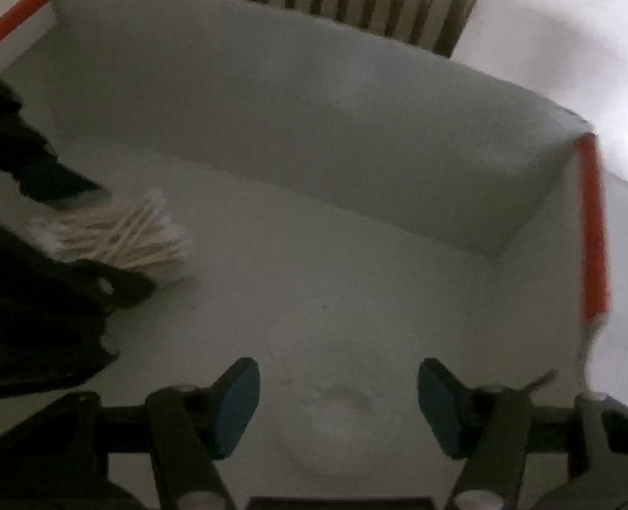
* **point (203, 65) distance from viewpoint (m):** 0.21
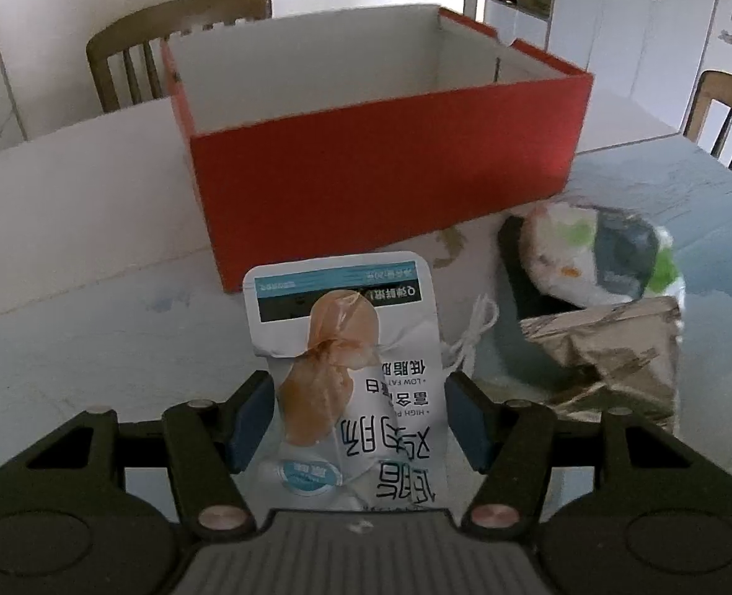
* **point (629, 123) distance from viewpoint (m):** 0.47
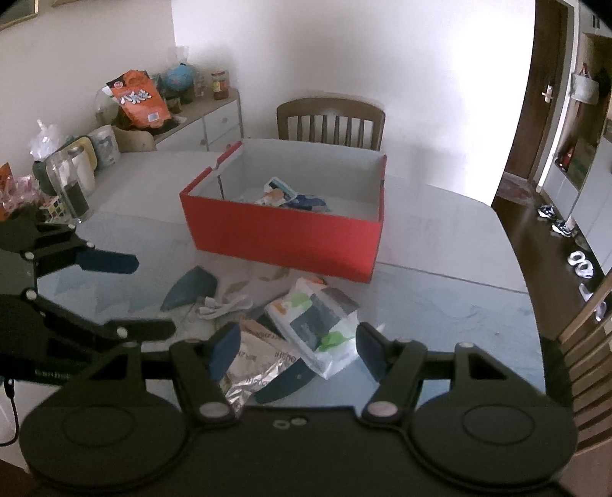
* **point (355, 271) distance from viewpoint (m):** 0.38
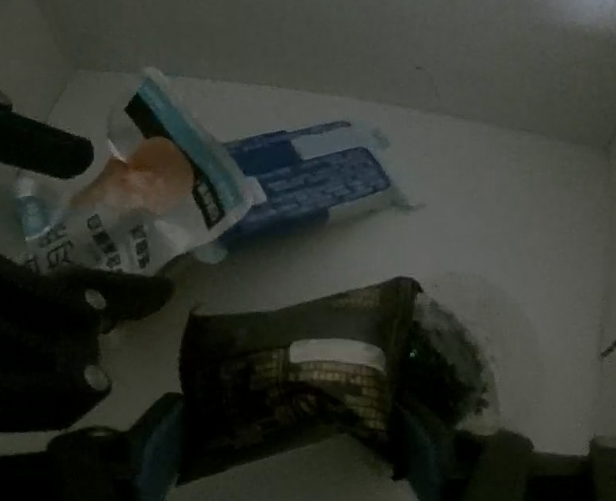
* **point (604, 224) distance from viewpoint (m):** 0.23
